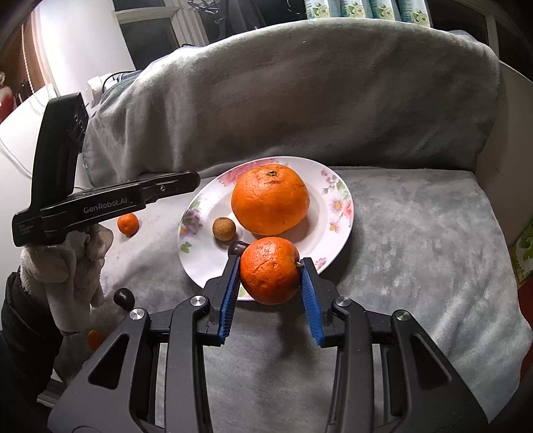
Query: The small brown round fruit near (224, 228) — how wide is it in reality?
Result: 0.9 inches
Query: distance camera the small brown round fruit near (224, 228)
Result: 7.9 inches
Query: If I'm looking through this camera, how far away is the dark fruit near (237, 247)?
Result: 7.2 inches
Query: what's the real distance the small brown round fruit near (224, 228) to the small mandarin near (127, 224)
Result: 7.1 inches
